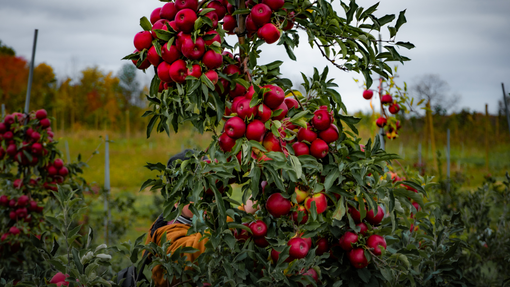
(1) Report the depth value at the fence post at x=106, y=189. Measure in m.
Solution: 4.15
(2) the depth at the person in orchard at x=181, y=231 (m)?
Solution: 2.14
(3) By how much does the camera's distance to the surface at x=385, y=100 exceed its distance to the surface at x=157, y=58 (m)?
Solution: 1.08
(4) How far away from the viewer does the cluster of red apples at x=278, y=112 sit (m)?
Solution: 1.43
